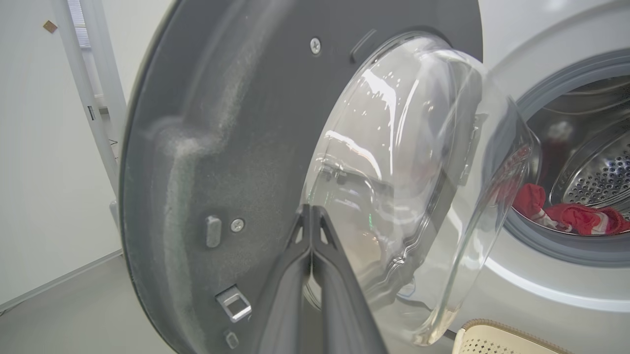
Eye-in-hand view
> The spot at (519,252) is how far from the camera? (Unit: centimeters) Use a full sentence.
The spot at (519,252) has a depth from the camera of 40.8 cm.
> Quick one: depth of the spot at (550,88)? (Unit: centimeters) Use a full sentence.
Seen from the camera, the spot at (550,88) lies at a depth of 32.2 cm.
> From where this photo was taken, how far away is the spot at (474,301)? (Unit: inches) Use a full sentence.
The distance from the camera to the spot at (474,301) is 18.5 in.
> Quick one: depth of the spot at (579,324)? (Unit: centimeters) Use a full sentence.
In this image, the depth of the spot at (579,324) is roughly 37.1 cm.
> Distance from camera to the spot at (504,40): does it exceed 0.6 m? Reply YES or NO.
NO
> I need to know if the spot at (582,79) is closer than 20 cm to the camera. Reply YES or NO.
NO
